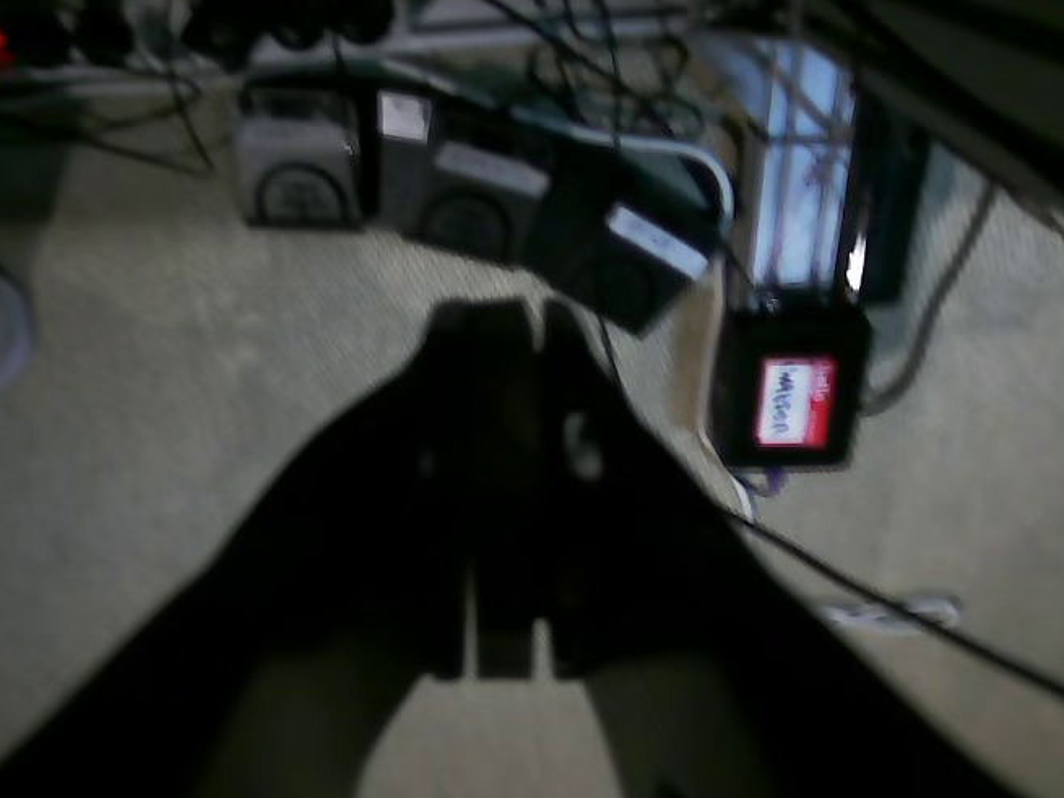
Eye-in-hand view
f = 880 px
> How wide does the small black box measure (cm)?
9.5
